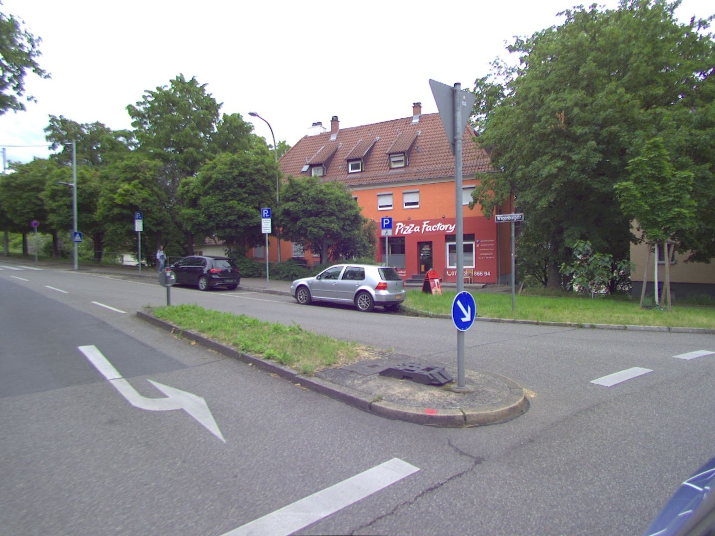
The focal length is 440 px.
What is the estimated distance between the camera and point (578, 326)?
1122 centimetres

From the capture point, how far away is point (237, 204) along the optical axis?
2270 cm

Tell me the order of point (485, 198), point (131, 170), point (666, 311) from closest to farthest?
1. point (666, 311)
2. point (485, 198)
3. point (131, 170)

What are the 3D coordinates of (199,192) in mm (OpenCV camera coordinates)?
(-8273, -3829, 23000)

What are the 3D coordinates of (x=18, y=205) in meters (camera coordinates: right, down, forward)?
(-23.46, -4.18, 29.83)

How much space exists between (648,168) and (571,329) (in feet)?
25.7

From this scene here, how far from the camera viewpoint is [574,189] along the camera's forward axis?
2015 centimetres

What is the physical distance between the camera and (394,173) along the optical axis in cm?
2856

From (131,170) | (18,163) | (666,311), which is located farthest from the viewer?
(18,163)

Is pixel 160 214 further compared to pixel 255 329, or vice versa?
pixel 160 214

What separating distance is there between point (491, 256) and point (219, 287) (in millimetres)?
15257

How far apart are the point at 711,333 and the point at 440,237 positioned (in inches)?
666

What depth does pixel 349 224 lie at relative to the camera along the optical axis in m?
22.4

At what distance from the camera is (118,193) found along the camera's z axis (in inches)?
961

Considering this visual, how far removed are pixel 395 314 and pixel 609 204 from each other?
14424mm

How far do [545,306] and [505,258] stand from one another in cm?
1470

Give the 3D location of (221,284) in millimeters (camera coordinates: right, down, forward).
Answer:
(-5762, 666, 18651)

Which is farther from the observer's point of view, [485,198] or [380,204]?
[380,204]

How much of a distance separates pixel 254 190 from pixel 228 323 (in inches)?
625

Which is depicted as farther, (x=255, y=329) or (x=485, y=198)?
(x=485, y=198)

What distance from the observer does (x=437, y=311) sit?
41.6 feet

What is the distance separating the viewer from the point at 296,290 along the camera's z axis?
15.4m

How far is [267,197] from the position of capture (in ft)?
78.0
